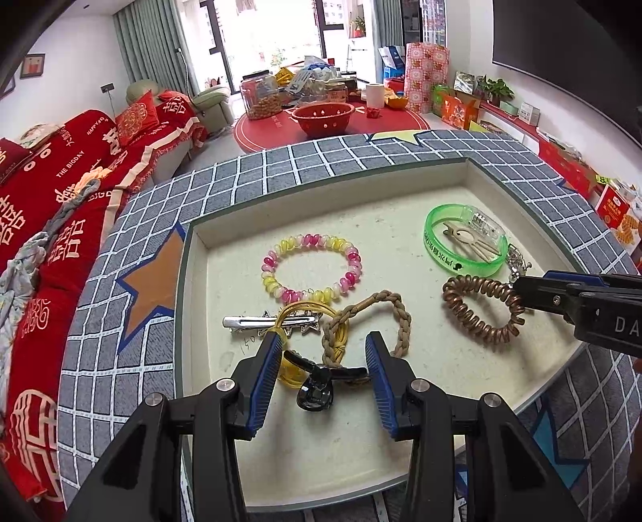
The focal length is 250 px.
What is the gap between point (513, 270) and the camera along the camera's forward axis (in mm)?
159

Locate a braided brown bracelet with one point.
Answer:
(369,321)

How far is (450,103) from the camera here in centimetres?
159.6

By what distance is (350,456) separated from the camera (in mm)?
106

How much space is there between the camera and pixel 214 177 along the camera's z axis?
0.317 m

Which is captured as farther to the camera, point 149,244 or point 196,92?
point 196,92

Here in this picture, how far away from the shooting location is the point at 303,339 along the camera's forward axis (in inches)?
5.90

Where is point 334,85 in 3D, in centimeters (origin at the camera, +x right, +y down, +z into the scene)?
(4.5, -77.7, 79.9)

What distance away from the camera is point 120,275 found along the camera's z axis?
0.216m

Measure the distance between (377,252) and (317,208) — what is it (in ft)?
0.228

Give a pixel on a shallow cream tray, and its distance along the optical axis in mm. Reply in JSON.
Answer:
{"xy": [321, 454], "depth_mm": 108}

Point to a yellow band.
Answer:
(293, 374)

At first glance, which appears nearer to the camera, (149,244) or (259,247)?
(259,247)

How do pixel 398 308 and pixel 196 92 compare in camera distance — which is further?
pixel 196 92

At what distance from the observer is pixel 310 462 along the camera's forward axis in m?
0.106

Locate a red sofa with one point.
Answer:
[48, 193]

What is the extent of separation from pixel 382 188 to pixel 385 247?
0.221ft

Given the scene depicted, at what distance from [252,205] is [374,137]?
0.813 feet

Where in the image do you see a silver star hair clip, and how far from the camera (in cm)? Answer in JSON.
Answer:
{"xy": [257, 321], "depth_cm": 15.1}

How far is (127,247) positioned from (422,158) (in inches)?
15.98

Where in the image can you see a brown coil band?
(482, 309)

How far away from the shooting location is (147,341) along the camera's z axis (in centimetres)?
16.3

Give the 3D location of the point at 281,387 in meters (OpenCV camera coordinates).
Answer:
(-0.025, 0.066, 0.134)
